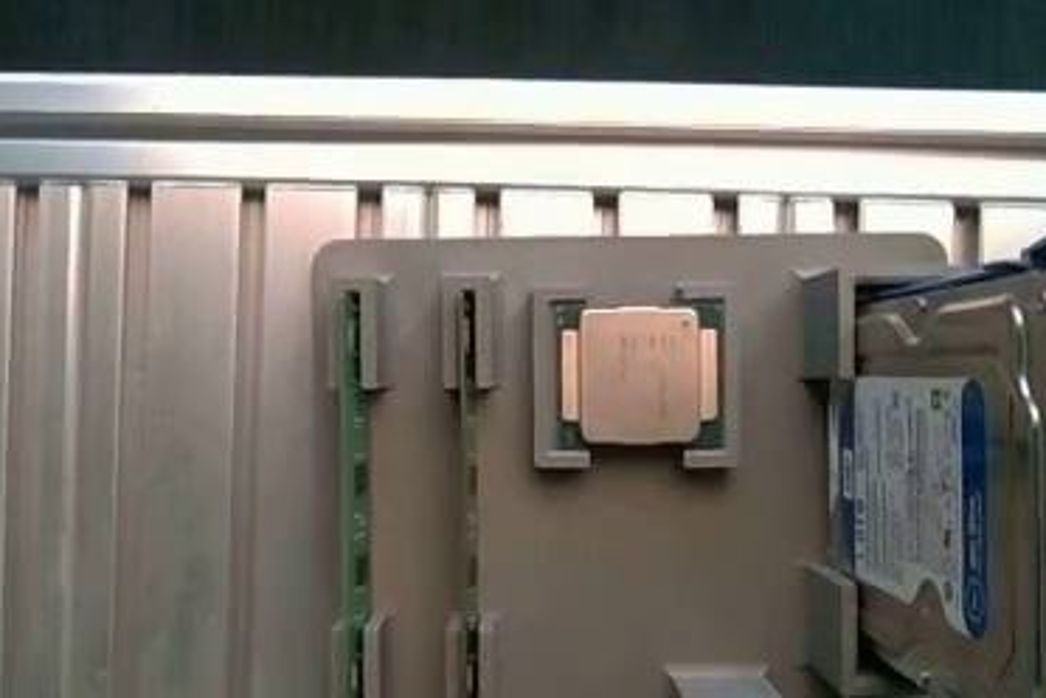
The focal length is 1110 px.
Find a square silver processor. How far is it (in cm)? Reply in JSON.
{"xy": [634, 372], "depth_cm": 35.1}
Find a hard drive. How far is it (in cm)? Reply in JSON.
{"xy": [1010, 417], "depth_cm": 23.3}
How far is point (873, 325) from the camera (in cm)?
31.4
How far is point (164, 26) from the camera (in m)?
1.228
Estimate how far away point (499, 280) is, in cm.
35.8
